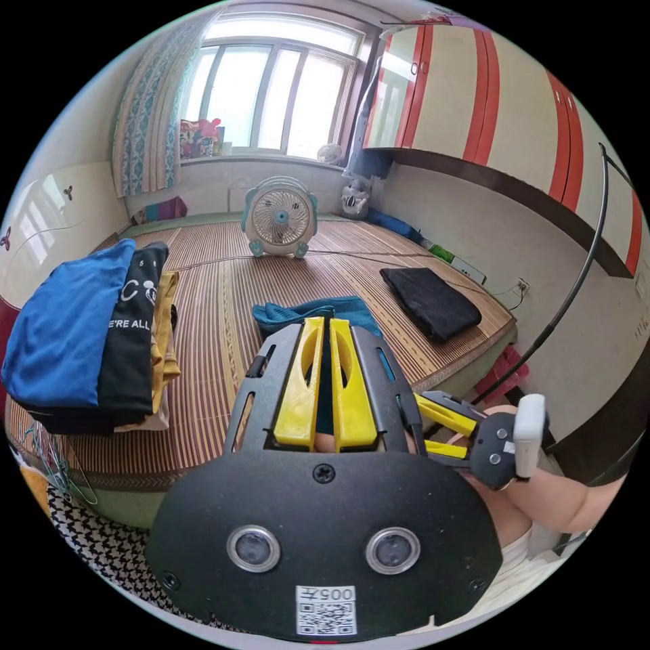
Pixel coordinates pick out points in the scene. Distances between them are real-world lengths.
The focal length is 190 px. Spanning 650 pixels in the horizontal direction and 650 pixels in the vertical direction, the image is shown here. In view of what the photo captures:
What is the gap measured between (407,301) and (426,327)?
0.122 m

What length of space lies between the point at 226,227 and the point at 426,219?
5.669ft

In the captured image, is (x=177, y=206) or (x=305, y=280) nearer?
(x=305, y=280)

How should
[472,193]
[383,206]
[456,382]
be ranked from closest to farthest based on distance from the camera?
[456,382], [472,193], [383,206]

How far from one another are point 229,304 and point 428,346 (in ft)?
2.074

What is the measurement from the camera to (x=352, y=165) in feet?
4.524

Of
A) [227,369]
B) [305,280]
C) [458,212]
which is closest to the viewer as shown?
[227,369]

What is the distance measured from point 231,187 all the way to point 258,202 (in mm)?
1135

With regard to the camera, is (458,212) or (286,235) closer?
(286,235)

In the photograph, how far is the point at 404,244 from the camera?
1374 mm

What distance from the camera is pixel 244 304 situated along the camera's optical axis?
54.3cm

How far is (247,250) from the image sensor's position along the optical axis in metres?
0.823

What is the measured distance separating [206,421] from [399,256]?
1.270m

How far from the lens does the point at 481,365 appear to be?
582 mm

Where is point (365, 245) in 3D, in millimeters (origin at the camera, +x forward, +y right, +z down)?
(1165, 255, -546)

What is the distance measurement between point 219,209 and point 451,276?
1.967 m

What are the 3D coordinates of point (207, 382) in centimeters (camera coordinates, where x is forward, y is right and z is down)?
(35.1, -25.4, 11.3)

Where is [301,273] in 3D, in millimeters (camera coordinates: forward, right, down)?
(735, -100, -219)

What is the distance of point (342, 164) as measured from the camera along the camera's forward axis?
5.172ft

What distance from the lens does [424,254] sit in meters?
1.300

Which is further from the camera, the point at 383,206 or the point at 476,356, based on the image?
the point at 383,206

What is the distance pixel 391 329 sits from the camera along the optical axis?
0.587 metres

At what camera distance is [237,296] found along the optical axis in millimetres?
563
